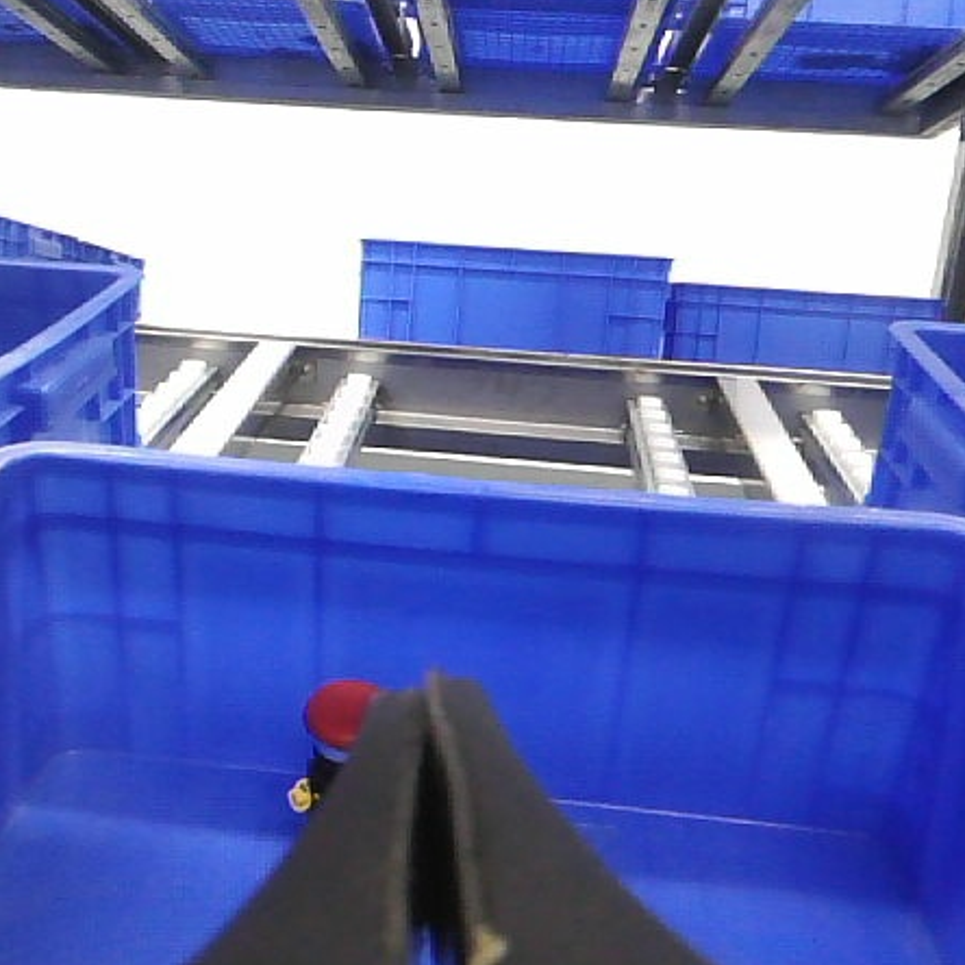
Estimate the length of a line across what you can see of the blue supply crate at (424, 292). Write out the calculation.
True span ≈ 36.3 cm
Opposite edges: (361, 289), (664, 308)
Span in pixels = sqrt((664 - 361)^2 + (308 - 289)^2) = 304 px
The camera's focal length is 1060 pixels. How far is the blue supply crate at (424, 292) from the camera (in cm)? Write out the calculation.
Distance = focal length * true span / span in pixels = 1060 * 36.3 / 304 = 126.6 cm
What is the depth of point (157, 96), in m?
1.652
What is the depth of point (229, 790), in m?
0.492
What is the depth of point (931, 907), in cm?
43.3
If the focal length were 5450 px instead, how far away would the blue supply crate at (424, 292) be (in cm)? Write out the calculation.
Distance = focal length * true span / span in pixels = 5450 * 36.3 / 304 = 650.8 cm
